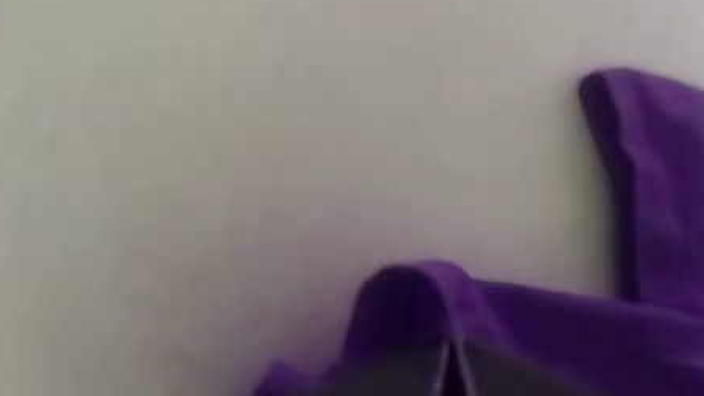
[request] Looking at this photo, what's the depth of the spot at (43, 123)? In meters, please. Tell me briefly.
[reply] The z-distance from the camera to the spot at (43, 123) is 0.132 meters.
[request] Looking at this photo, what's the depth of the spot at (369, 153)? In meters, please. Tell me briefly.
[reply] The z-distance from the camera to the spot at (369, 153) is 0.172 meters.
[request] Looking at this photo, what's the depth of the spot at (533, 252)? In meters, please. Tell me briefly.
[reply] The z-distance from the camera to the spot at (533, 252) is 0.199 meters.
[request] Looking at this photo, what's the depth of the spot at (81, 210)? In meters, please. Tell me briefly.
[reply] The z-distance from the camera to the spot at (81, 210) is 0.137 meters.
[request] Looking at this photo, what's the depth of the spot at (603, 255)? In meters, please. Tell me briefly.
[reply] The z-distance from the camera to the spot at (603, 255) is 0.215 meters.
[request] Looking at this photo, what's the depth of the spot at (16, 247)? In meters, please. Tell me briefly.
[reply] The z-distance from the camera to the spot at (16, 247) is 0.129 meters.
